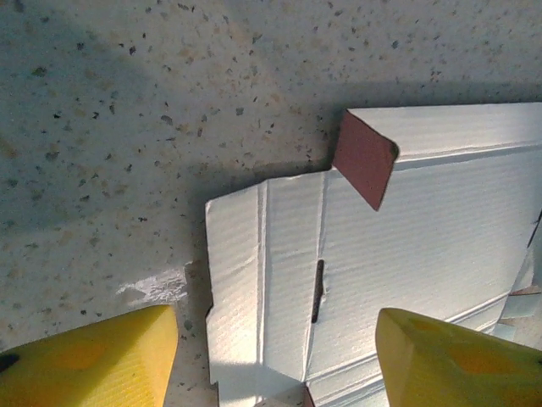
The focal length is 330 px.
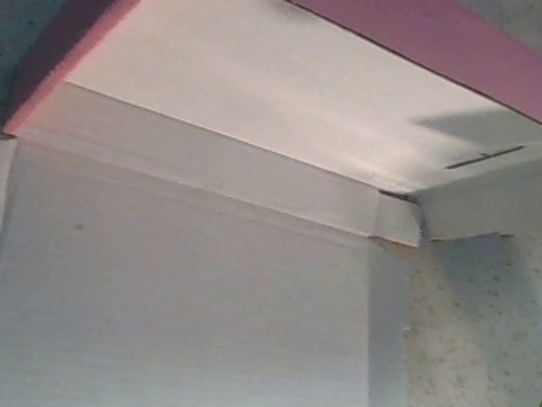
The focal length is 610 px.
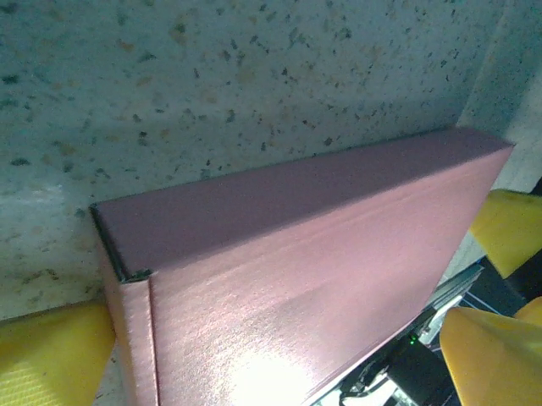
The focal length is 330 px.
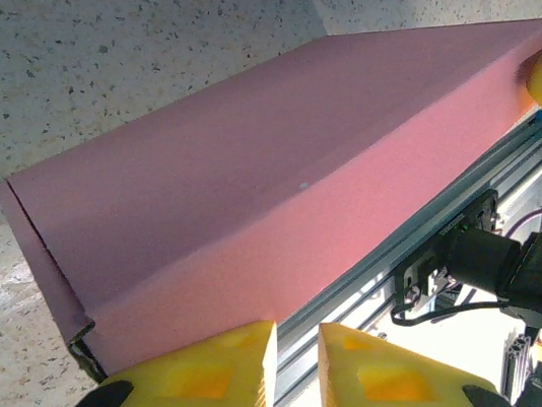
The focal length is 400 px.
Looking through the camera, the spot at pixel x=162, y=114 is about 18.5 centimeters away.
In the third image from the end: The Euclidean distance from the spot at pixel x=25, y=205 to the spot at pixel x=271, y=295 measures 11.8 centimeters.
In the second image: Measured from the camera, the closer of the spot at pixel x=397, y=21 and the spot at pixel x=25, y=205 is the spot at pixel x=397, y=21.
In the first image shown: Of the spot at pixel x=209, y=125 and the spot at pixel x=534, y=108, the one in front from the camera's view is the spot at pixel x=209, y=125.
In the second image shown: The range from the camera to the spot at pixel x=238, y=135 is 27.8 centimeters.
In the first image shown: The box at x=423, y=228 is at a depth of 19.1 centimeters.
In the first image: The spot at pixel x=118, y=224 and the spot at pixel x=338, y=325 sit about 13.2 centimeters from each other.
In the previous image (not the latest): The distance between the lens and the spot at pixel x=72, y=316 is 8.0 centimeters.
